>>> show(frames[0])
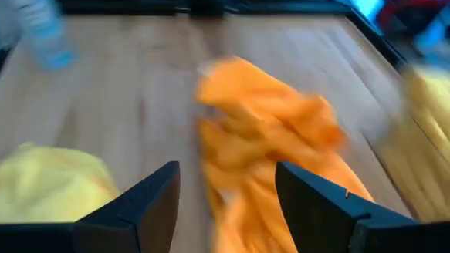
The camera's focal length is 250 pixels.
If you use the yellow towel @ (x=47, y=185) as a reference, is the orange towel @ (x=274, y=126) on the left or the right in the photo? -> right
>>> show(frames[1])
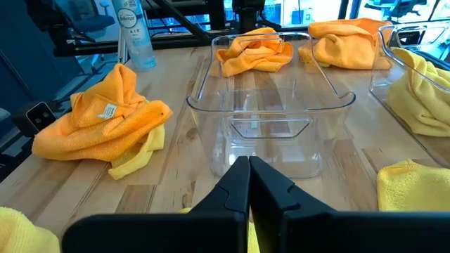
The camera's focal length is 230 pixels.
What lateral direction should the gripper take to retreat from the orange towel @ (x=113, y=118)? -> right
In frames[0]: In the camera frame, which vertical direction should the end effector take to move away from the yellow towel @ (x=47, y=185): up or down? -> up
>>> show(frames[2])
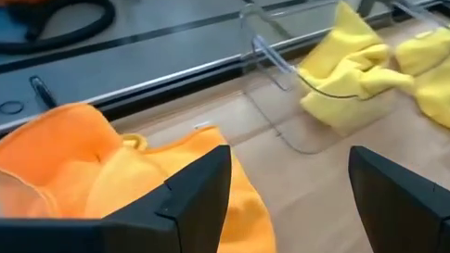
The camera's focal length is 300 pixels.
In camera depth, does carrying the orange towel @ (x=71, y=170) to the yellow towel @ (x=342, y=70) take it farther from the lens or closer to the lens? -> farther
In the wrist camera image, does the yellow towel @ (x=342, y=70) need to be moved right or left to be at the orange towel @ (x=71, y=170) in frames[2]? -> left
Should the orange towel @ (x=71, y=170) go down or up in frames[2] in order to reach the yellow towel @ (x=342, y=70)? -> up
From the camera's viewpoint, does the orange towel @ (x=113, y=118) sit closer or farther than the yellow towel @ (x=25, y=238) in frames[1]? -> farther
